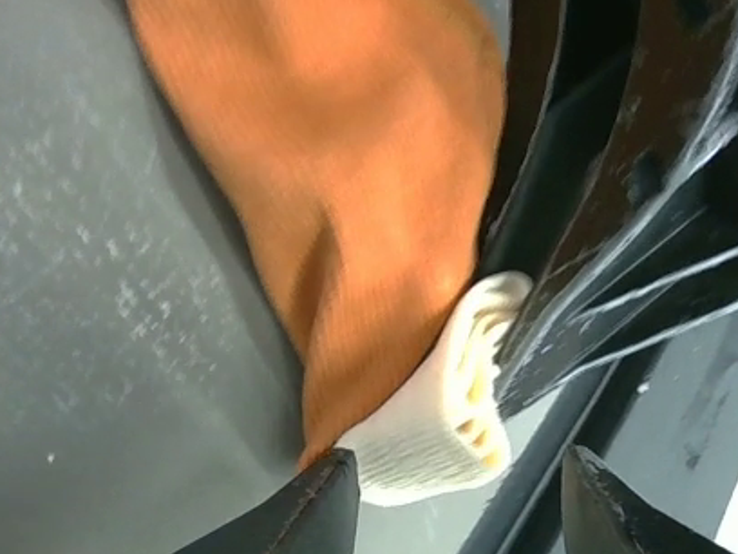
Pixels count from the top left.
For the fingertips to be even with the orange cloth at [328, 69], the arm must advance 6.0cm.
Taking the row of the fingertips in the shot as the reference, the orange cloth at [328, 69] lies above it.
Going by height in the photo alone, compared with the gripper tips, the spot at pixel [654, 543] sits lower.
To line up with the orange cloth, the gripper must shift left.
